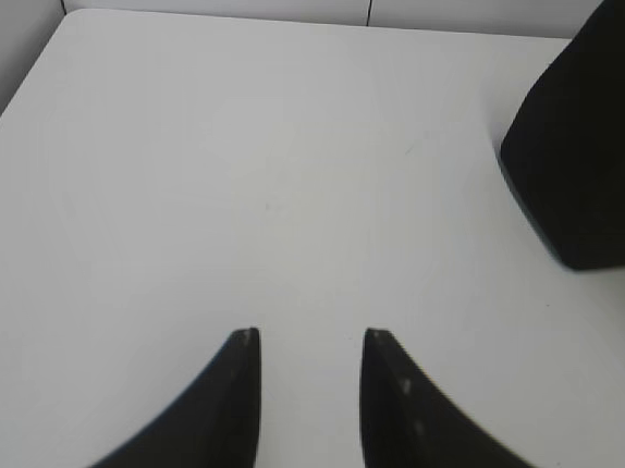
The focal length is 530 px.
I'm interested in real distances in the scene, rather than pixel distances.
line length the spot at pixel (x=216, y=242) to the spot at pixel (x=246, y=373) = 0.293 m
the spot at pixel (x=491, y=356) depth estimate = 0.338 m
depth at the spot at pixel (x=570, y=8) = 0.636 m
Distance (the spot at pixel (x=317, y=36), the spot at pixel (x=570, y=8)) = 0.302 m
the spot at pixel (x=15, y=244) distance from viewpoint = 0.366 m
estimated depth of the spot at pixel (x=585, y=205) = 0.371 m
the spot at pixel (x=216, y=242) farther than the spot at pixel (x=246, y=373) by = 0.287 m
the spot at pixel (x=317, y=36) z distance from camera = 0.603 m
